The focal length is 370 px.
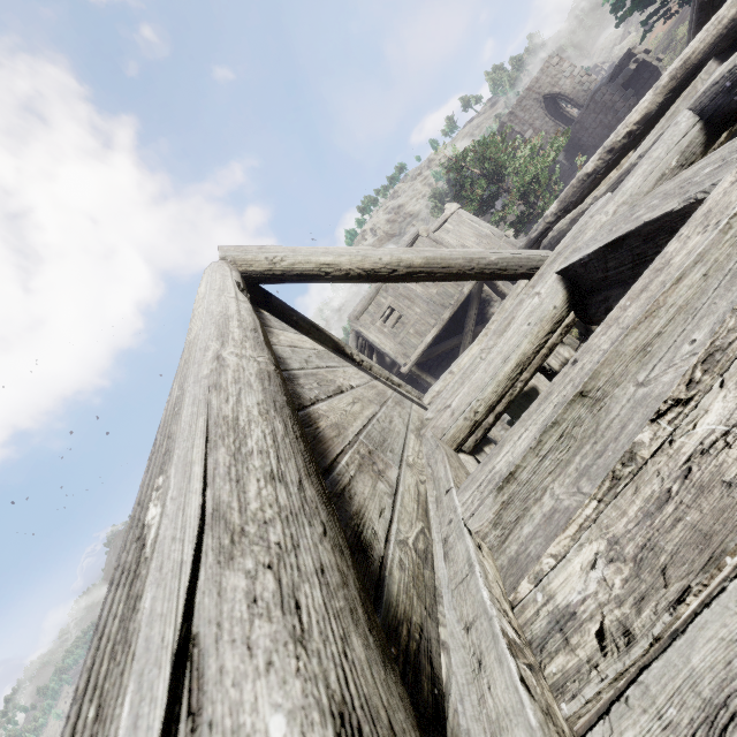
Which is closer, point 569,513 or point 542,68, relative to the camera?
point 569,513

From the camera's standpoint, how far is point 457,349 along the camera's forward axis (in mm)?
16156

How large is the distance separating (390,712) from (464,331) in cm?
1504

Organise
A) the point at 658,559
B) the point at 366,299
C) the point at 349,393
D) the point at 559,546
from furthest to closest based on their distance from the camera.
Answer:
the point at 366,299, the point at 349,393, the point at 559,546, the point at 658,559

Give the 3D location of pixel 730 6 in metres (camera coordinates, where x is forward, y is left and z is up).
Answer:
(4.78, -4.70, 4.70)

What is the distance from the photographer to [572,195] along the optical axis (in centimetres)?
719

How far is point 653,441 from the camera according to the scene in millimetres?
1215

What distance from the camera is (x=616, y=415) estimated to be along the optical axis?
4.63ft

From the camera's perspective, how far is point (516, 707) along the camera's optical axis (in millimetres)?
775

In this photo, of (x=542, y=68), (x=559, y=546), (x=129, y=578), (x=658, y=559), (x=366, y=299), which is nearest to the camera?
(x=129, y=578)

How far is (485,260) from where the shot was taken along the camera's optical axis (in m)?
5.18

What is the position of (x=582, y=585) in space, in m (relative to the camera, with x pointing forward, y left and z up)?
(1.07, -0.62, -0.63)

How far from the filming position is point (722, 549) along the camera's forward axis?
0.82m

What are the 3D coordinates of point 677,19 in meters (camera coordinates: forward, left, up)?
(34.56, -29.00, 32.78)

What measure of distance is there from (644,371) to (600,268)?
7.23 feet

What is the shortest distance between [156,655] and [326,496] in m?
0.47

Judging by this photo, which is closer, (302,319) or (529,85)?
(302,319)

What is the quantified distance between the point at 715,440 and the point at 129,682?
1368mm

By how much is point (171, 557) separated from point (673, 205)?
9.97 feet

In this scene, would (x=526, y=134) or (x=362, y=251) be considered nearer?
(x=362, y=251)

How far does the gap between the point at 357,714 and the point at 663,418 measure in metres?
1.28

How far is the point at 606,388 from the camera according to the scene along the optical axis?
1.55 m

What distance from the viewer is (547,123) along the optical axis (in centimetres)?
2714
